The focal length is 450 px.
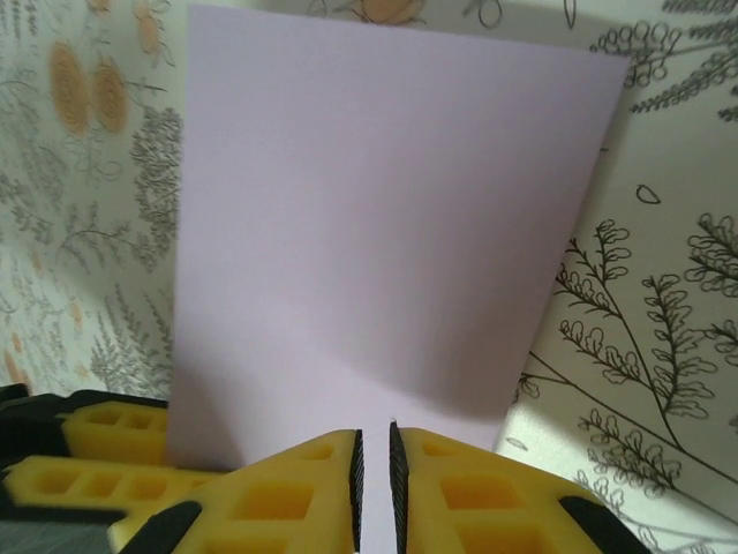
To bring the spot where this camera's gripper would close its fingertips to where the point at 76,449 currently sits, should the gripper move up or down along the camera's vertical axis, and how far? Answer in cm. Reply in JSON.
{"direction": "down", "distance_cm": 2.1}

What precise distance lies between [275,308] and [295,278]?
1.1 cm

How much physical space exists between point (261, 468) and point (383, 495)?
6.5cm

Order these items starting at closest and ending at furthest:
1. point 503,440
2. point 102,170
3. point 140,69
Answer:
point 503,440, point 140,69, point 102,170

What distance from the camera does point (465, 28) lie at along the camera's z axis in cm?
8.9

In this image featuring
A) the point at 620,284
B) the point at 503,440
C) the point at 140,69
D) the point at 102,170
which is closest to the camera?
the point at 620,284

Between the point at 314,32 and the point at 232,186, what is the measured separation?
0.128 feet

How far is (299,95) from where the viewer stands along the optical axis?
95 mm

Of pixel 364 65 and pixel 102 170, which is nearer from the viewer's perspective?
pixel 364 65

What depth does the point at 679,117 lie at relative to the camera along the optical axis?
0.07 metres

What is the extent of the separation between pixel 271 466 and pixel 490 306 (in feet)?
0.18

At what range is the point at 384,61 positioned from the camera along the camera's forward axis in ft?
0.29

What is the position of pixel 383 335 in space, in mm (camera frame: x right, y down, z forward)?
(3, 14, 108)

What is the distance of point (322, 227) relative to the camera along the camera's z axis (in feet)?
0.34

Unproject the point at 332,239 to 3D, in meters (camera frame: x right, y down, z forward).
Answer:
(-0.009, -0.009, 0.106)

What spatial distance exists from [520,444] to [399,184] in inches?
2.56

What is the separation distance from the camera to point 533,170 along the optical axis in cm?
8.5

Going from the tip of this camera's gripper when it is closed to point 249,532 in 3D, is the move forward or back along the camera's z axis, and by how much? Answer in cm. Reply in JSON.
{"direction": "back", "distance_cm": 3.6}

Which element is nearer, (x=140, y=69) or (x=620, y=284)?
(x=620, y=284)

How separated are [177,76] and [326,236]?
93 millimetres

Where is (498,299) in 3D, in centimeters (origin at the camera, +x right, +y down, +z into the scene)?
(2.7, 0.5, 9.5)

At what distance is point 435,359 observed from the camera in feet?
0.34

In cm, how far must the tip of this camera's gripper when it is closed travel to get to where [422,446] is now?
1.6

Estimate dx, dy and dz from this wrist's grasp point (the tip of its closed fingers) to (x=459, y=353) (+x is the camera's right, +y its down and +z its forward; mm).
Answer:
(19, -18, 9)

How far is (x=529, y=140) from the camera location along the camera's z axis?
0.08 m

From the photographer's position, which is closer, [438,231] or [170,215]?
[438,231]

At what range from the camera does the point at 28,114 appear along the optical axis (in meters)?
0.24
